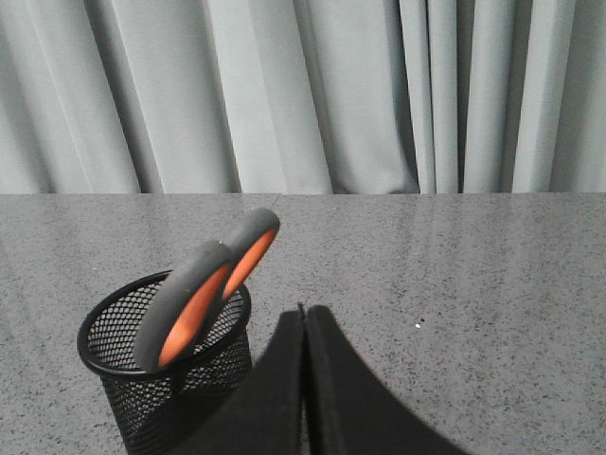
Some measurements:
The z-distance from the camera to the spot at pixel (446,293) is 0.397 m.
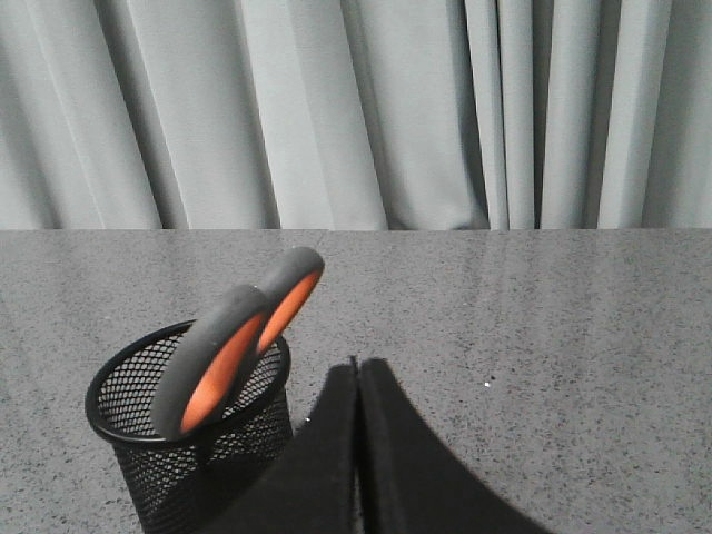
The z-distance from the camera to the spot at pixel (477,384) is 0.364 m.
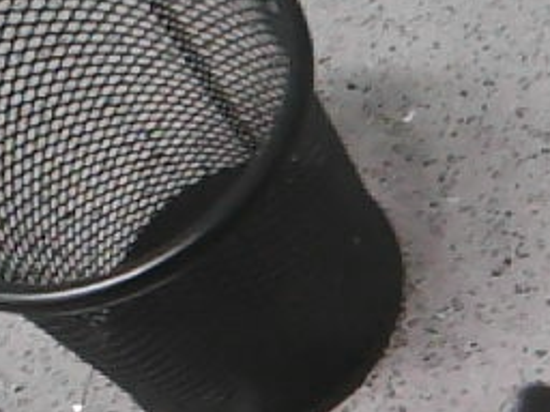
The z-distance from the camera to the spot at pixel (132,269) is 0.181 m.
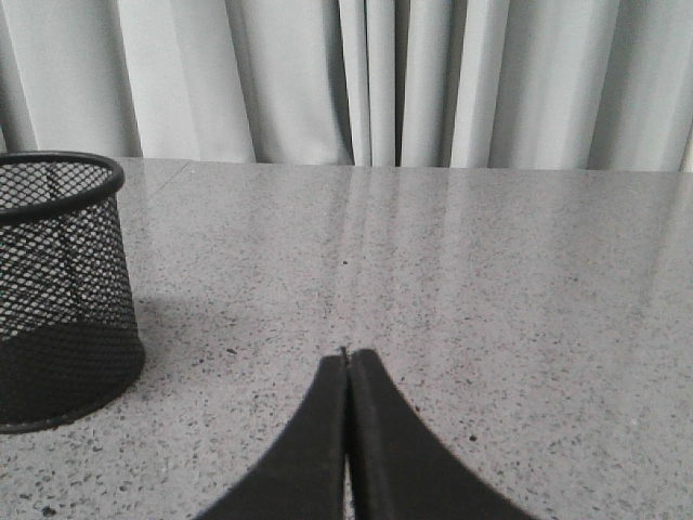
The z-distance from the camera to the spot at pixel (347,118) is 0.620 m.
